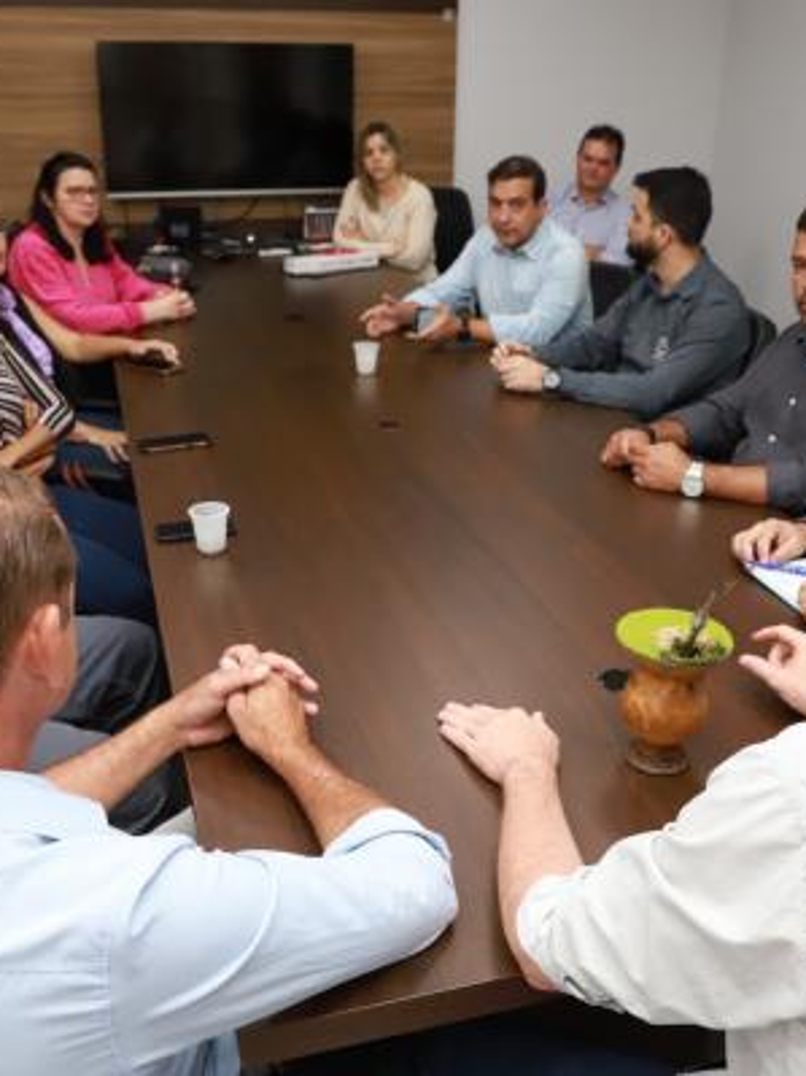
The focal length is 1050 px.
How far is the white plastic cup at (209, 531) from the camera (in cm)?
177.8
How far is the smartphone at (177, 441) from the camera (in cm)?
234.0
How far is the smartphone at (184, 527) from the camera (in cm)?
187.8
